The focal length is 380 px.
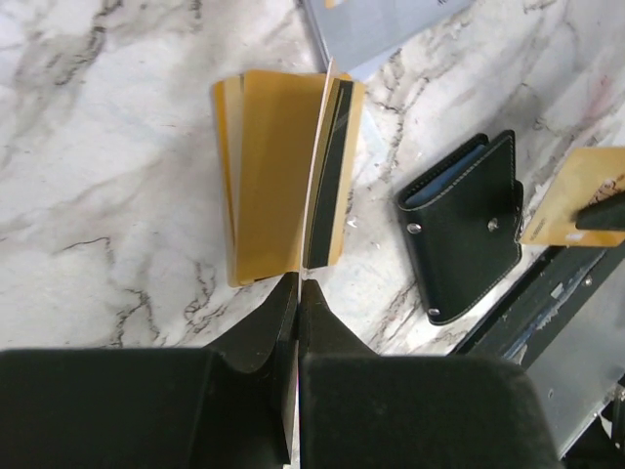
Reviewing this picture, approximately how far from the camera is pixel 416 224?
0.196 meters

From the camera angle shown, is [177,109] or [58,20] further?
[177,109]

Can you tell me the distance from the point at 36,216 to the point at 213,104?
68mm

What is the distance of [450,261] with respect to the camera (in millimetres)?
223

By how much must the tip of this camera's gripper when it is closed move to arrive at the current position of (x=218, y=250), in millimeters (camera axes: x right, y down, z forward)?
(-34, -14, 11)

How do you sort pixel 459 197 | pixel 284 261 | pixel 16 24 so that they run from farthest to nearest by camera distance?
pixel 459 197, pixel 284 261, pixel 16 24

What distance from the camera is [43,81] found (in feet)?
0.355

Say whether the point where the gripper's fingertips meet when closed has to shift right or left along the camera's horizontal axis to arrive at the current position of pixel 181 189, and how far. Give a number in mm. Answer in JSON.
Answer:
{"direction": "left", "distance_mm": 43}

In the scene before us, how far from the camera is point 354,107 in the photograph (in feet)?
0.533

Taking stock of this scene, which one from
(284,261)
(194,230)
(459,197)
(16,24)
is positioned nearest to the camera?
(16,24)

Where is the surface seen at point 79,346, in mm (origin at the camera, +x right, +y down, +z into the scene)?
(-90, 41, 145)

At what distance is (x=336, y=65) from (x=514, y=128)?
0.459ft

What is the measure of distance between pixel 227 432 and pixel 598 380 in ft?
2.460

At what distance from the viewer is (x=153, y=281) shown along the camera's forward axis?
0.494 ft

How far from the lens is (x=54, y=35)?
106 millimetres

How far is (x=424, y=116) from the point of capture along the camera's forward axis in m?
0.189

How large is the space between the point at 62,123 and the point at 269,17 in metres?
0.076

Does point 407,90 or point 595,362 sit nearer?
point 407,90

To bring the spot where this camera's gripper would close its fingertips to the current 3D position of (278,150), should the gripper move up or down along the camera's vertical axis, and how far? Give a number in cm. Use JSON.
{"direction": "up", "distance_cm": 5.3}

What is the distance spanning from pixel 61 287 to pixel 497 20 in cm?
22.7

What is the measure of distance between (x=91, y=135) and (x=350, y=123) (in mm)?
98

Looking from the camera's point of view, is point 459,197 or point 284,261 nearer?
point 284,261

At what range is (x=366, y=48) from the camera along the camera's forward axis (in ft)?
0.493

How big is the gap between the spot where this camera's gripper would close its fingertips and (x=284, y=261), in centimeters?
2.8

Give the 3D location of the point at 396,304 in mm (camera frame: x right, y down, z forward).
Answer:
(52, 41, 241)

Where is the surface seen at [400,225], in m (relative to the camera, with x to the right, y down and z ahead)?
(0.047, -0.008, 0.212)

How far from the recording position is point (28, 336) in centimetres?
13.4
